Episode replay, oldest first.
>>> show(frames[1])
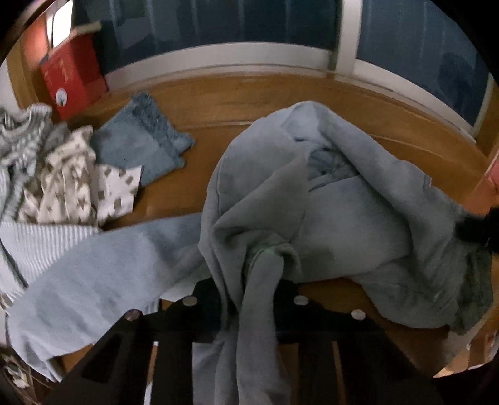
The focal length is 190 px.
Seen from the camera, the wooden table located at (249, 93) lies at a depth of 258 mm.
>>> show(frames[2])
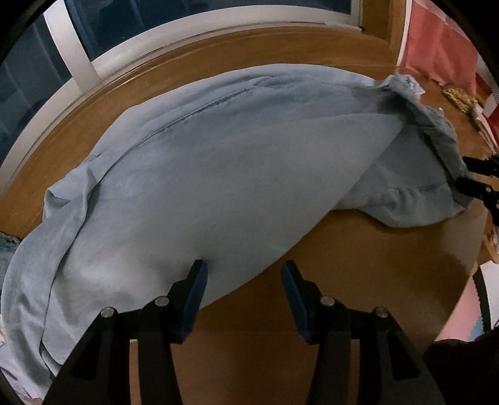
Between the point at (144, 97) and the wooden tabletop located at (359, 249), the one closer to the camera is the wooden tabletop located at (359, 249).
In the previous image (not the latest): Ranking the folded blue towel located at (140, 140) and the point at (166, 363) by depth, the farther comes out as the folded blue towel located at (140, 140).
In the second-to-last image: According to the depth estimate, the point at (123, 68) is 281 mm from the camera.
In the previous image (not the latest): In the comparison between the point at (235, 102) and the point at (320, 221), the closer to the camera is the point at (320, 221).
